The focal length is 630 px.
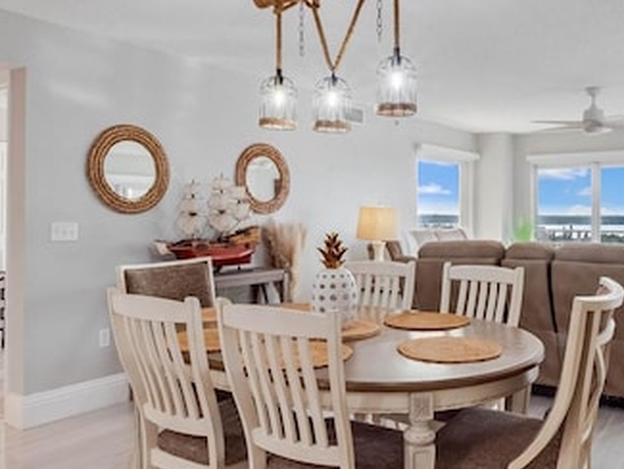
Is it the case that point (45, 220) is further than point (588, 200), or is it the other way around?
point (588, 200)

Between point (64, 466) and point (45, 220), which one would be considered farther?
point (45, 220)

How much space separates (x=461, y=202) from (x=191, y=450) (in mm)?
6941

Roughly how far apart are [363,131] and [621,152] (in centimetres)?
374

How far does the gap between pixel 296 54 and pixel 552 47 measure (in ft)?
5.91

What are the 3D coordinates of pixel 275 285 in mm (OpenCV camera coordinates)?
(-266, 401, 5206)

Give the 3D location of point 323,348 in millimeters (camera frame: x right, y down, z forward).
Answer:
(49, 377, 2140)

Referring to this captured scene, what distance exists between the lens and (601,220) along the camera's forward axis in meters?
8.09

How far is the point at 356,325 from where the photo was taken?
2.60 meters

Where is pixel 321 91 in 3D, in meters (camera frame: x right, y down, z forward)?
(0.05, -0.61, 2.68)

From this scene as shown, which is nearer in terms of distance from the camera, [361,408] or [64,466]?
[361,408]

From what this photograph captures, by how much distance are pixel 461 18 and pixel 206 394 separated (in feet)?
8.46

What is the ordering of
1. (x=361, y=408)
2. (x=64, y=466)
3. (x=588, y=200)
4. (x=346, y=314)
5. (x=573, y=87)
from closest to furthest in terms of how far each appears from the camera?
(x=361, y=408), (x=346, y=314), (x=64, y=466), (x=573, y=87), (x=588, y=200)

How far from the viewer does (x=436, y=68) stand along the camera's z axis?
4784 mm

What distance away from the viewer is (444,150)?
7.77 metres

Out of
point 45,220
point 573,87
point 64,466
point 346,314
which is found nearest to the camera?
point 346,314

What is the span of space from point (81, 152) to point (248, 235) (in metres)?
1.24

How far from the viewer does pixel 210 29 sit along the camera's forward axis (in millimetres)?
4003

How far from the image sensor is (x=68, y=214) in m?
4.12

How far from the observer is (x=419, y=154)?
287 inches

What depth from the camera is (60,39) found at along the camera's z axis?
4.05 m

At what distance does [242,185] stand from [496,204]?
456cm

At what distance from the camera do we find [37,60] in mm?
3961
